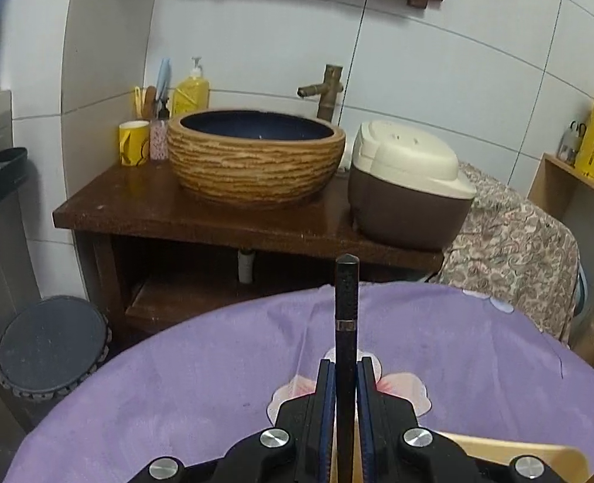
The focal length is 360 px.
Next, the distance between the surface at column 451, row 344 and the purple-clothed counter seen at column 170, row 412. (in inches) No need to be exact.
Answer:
About 13 inches, straight-line.
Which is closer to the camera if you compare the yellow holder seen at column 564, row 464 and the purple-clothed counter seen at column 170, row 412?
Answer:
The yellow holder, it seems.
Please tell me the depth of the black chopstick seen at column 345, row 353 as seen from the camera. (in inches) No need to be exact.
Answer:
4 inches, roughly.
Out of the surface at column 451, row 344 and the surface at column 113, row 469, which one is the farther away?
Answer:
The more distant is the surface at column 451, row 344.
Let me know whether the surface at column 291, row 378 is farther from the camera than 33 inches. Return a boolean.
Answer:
false
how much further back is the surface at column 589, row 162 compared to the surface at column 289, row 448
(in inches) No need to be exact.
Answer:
Approximately 27 inches.
